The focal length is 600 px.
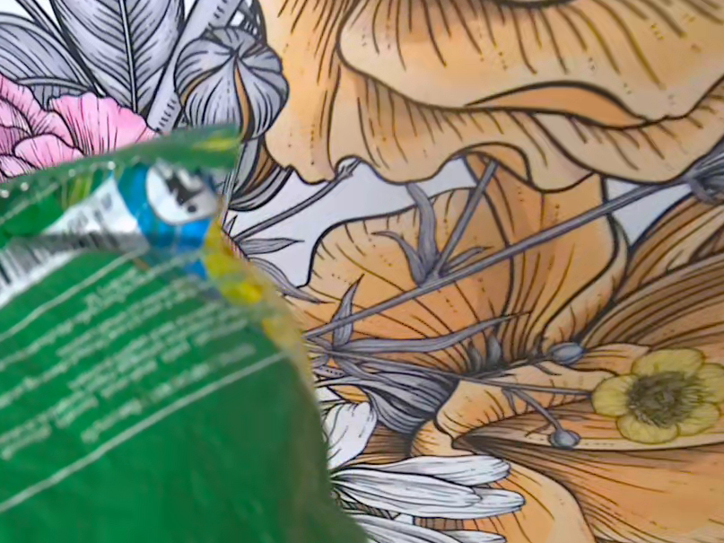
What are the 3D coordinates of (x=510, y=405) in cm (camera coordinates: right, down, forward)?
(8.0, 7.5, 39.2)

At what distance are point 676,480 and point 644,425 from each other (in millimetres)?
50

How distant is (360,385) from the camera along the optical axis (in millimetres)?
391

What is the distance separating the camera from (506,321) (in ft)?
1.18

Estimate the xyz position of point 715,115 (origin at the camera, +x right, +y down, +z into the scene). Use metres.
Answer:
(0.123, -0.051, 0.300)

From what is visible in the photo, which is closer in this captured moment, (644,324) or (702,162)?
(702,162)

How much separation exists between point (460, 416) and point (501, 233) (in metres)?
0.12

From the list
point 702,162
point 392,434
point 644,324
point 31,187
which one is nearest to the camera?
point 31,187

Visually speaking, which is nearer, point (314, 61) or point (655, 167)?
point (314, 61)

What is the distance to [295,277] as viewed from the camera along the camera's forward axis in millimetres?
347

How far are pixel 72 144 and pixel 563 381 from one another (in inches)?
11.49

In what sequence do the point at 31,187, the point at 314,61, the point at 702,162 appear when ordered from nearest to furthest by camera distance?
the point at 31,187
the point at 314,61
the point at 702,162

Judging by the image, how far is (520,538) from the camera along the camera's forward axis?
18.45 inches

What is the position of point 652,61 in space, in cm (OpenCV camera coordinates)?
(9.8, -6.8, 28.7)

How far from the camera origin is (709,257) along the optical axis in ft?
1.09

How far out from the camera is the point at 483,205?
0.32 m

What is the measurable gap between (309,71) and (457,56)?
0.06 m

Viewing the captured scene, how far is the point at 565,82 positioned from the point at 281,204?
4.82 inches

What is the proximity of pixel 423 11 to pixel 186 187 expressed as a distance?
8.30 inches

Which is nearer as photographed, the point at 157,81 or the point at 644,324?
the point at 157,81

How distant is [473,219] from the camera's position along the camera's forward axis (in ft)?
1.07

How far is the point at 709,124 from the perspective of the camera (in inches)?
11.90

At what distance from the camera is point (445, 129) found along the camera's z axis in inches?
11.83
